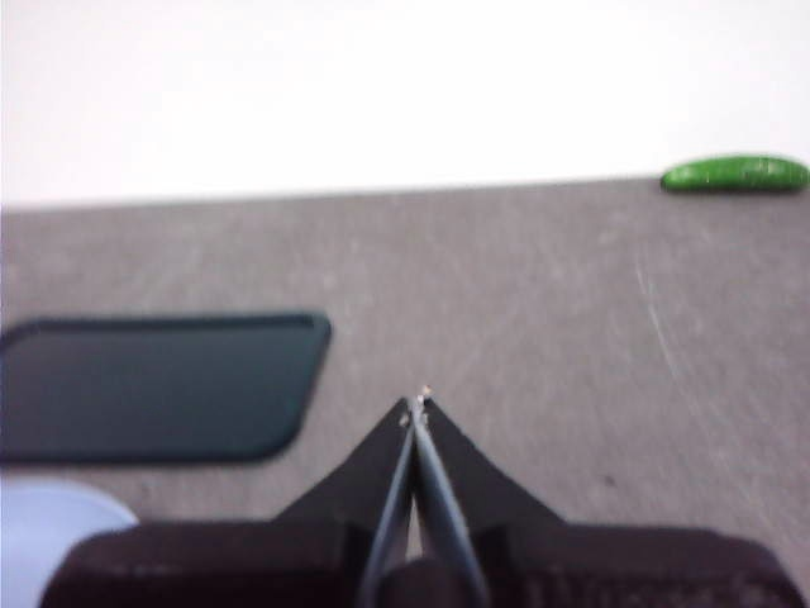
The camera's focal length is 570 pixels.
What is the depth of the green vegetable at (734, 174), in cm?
72.0
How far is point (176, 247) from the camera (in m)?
0.637
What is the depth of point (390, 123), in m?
0.737
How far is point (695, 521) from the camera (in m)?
0.276
